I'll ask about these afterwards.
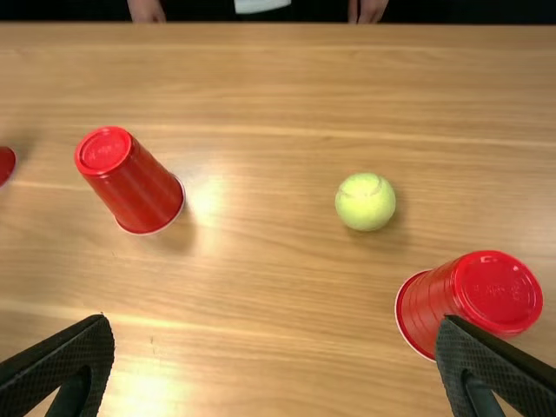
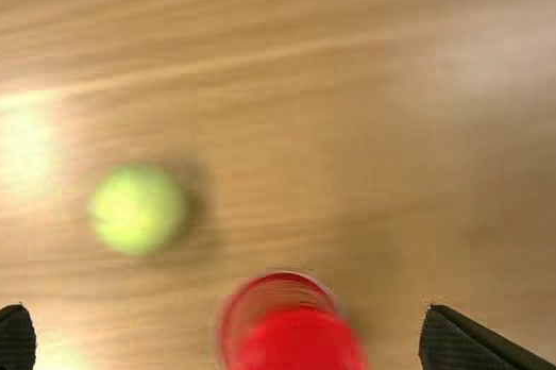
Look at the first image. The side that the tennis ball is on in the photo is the right.
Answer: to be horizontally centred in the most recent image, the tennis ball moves right.
